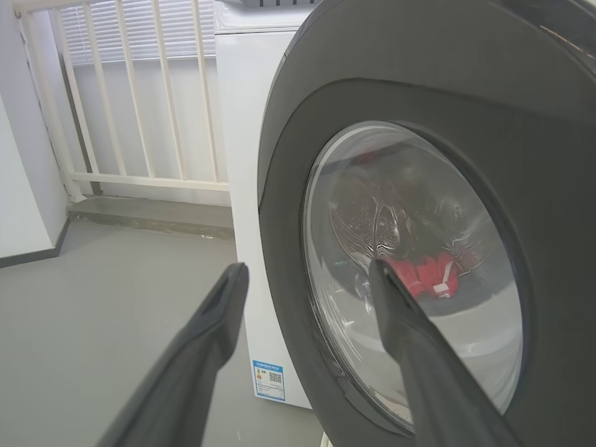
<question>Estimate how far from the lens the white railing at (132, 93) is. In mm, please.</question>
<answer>Approximately 1217 millimeters.</answer>
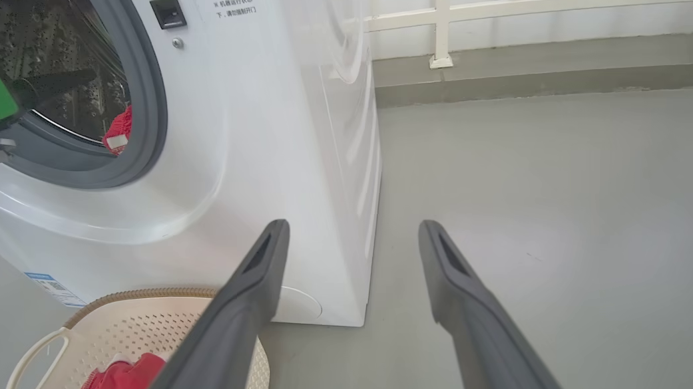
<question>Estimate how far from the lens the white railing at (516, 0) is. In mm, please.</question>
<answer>Approximately 805 millimeters.</answer>
